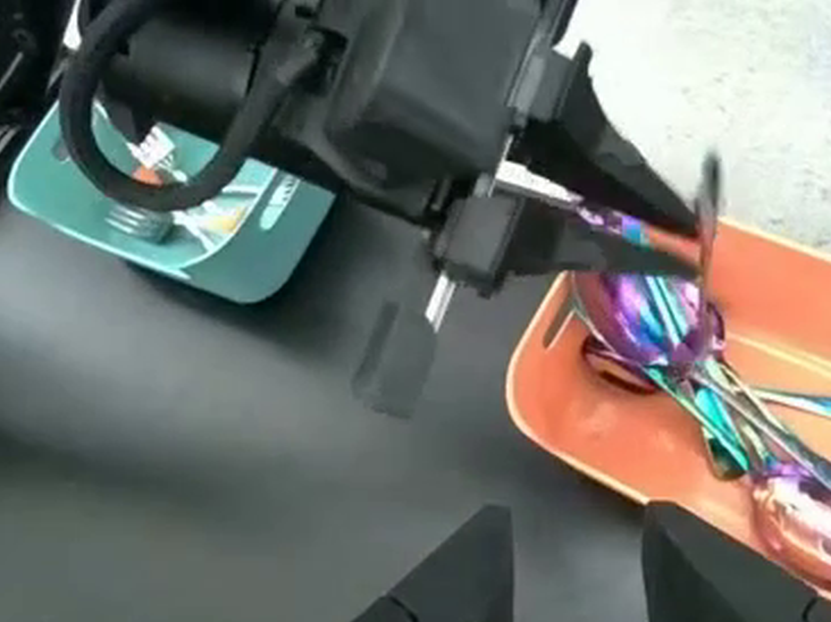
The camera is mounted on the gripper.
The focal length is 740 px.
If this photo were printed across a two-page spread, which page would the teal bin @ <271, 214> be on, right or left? Left.
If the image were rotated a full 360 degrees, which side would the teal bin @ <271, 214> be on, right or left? Left.
